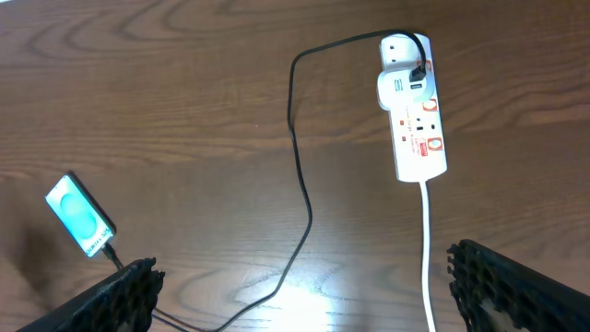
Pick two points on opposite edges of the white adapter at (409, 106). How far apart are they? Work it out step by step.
True size ≈ 20.5 cm
Edge pixels: (398, 34), (421, 180)
Size in the image = √((421 - 398)² + (180 - 34)²) = 148 px
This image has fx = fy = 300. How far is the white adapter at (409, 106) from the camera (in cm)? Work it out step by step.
Depth = focal length · true size / size in the image = 300 · 20.5 / 148 = 41.6 cm
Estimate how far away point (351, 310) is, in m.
0.44
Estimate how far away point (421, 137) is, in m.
0.41
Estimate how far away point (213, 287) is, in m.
0.48
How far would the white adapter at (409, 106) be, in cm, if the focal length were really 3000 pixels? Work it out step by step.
Depth = focal length · true size / size in the image = 3000 · 20.5 / 148 = 415.5 cm
